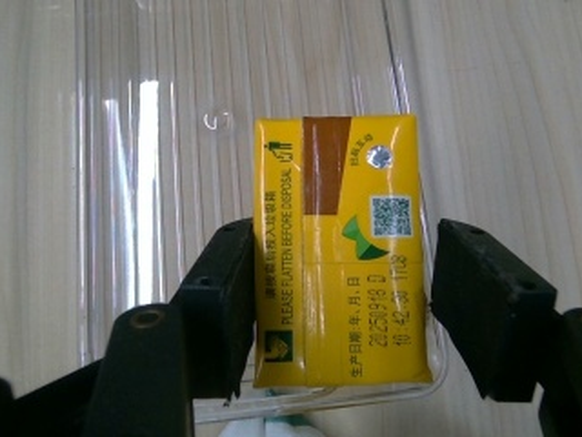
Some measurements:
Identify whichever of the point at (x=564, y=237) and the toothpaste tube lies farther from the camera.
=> Toothpaste tube not found
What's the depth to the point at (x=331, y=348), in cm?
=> 7.3
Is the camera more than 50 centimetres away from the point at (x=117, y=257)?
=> No
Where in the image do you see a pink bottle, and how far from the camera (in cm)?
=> Not visible
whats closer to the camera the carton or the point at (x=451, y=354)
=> carton
